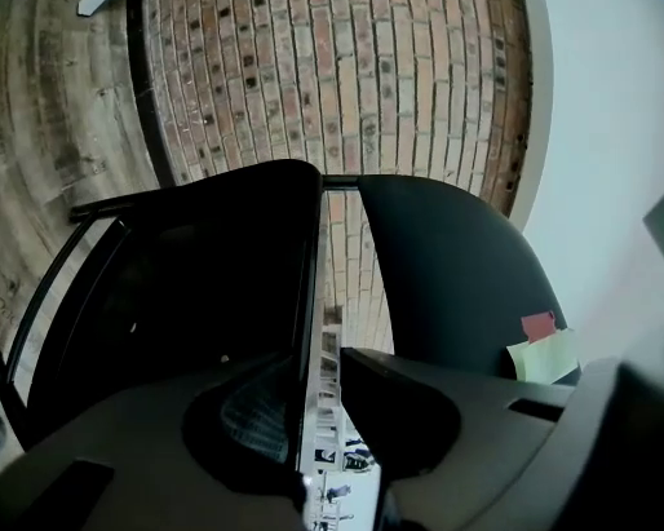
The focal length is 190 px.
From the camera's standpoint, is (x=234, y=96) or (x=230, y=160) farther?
(x=230, y=160)

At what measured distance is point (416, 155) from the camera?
0.547 metres

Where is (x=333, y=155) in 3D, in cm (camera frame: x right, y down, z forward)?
(0.9, -34.3, 55.6)

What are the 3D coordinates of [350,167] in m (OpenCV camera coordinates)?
(0.063, -0.313, 0.578)

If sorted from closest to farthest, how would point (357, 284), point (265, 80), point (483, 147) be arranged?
point (265, 80) → point (483, 147) → point (357, 284)

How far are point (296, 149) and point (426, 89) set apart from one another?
0.441 meters

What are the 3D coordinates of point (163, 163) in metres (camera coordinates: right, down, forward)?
(-0.637, -0.384, 0.532)

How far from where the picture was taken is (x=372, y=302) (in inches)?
38.17

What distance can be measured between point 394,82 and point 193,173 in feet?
2.437

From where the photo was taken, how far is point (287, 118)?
48.5cm

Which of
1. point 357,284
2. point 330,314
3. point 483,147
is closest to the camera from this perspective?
point 483,147

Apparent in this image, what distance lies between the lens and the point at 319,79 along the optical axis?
417 mm

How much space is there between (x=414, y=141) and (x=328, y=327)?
0.830 metres

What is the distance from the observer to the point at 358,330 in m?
1.120

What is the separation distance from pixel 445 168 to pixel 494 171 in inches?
8.24

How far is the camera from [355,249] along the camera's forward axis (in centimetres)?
77.6

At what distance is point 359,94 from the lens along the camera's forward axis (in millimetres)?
443

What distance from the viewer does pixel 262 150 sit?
54.3 centimetres

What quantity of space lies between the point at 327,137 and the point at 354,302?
0.740m

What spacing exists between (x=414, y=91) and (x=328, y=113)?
0.264 meters

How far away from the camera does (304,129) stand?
0.508 meters

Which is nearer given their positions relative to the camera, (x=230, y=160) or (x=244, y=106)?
(x=244, y=106)
